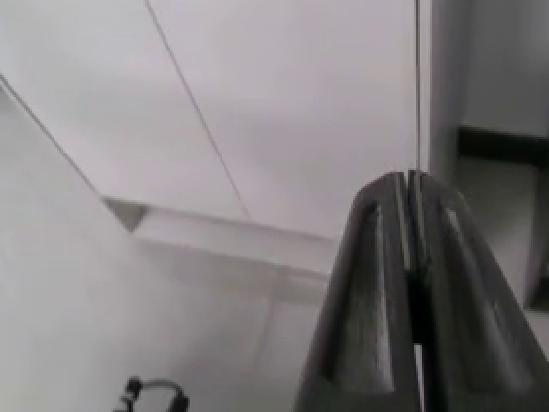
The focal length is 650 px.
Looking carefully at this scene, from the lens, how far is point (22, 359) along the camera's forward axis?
121.3cm

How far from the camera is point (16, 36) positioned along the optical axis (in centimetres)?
79.8

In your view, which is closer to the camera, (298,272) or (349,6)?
(349,6)

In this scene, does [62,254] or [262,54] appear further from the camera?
[62,254]

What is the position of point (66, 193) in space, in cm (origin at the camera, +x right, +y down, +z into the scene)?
(-41.2, -2.5, 136.3)

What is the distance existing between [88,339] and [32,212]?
31.3 centimetres

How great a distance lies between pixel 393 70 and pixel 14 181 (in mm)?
1000

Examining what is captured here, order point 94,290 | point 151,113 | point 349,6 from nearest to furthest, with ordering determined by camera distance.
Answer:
point 349,6, point 151,113, point 94,290

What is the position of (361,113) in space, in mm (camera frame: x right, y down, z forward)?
(100, -104, 726)

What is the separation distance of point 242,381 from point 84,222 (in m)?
0.466

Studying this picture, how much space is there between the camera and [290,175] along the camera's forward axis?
2.935 feet

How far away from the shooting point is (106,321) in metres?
1.204

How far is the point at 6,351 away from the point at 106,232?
274 millimetres

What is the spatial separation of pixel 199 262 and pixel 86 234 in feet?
0.797

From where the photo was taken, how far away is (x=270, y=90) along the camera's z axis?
0.744 meters

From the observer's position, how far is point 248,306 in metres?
1.158

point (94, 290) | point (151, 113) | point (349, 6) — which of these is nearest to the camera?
point (349, 6)

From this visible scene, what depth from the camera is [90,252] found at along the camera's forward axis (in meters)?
1.283

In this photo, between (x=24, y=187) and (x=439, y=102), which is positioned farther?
(x=24, y=187)

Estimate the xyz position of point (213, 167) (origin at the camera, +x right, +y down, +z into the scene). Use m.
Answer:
(-0.084, -0.055, 0.944)

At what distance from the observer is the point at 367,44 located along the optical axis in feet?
2.073

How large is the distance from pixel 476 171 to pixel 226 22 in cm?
71.3

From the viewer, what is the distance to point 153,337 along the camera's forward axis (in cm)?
117.1
